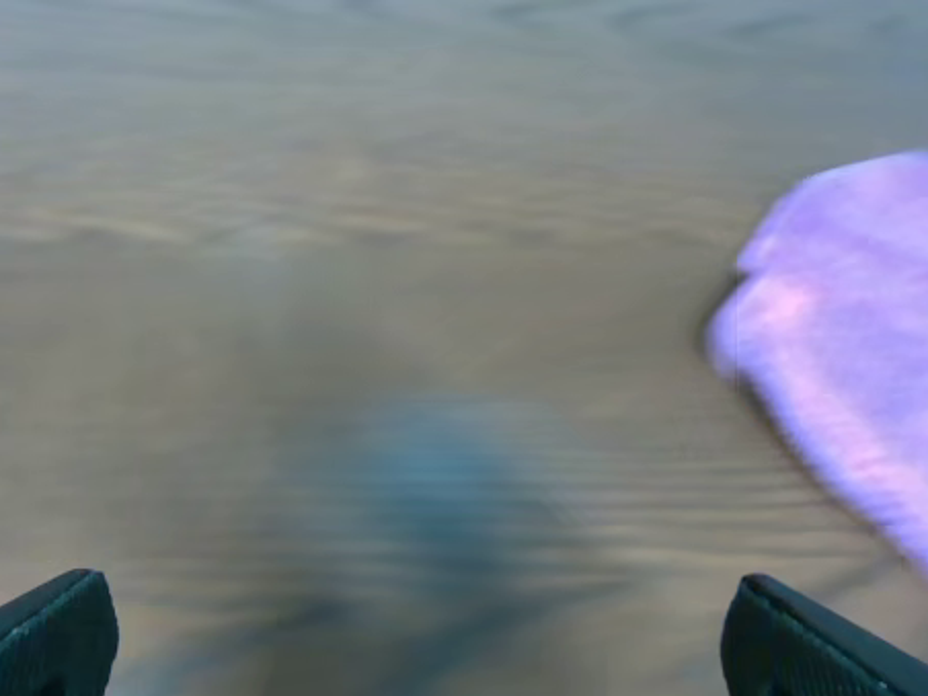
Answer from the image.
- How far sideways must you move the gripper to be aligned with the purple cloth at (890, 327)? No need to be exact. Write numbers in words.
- Twenty-five centimetres right.
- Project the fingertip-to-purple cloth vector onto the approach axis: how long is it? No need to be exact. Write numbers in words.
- Twenty-five centimetres.
